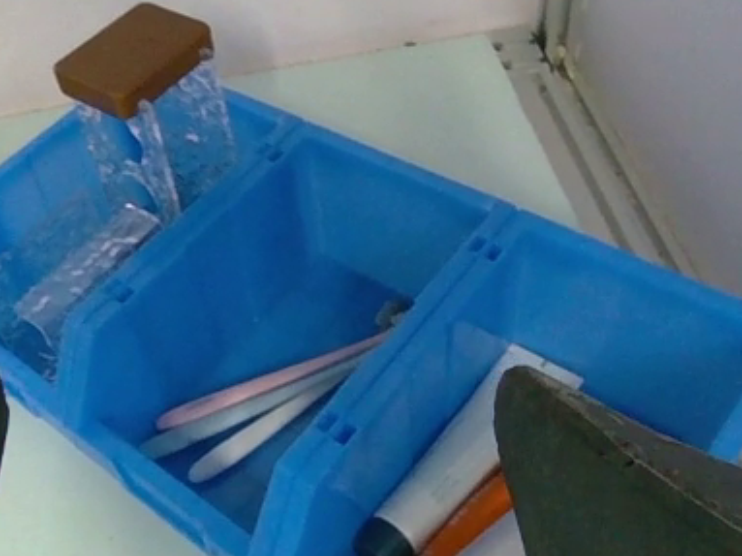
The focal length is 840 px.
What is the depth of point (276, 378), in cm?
53.7
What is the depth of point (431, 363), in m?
0.432
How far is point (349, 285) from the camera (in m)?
0.586
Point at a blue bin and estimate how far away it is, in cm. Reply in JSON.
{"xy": [330, 231], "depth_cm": 58.1}
